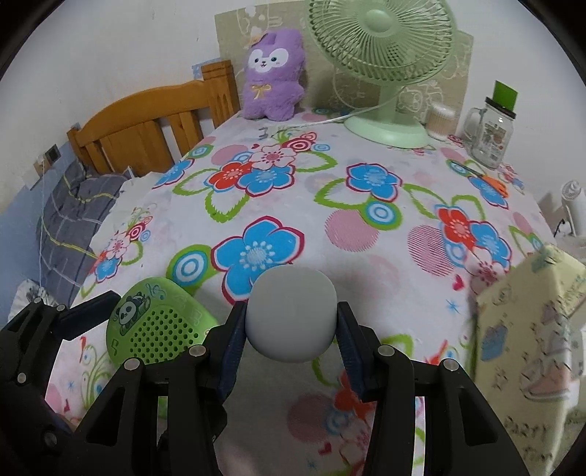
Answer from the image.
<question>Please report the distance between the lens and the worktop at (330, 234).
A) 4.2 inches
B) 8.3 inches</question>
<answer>B)</answer>
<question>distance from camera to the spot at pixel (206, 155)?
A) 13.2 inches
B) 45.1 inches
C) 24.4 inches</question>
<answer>A)</answer>
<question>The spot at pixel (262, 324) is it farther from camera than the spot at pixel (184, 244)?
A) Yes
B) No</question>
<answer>B)</answer>
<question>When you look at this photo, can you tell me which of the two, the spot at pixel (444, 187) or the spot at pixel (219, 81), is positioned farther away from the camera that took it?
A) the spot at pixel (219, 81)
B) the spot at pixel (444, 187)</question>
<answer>A)</answer>
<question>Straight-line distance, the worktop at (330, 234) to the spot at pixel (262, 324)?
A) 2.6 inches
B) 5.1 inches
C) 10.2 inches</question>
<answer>B)</answer>
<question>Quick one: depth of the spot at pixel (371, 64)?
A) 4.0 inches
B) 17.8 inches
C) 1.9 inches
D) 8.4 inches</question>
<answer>D)</answer>
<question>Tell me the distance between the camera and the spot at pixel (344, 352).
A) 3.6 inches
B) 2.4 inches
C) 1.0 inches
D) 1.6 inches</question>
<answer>A)</answer>
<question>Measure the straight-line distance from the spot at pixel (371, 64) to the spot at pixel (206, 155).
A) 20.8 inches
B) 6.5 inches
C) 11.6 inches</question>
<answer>C)</answer>
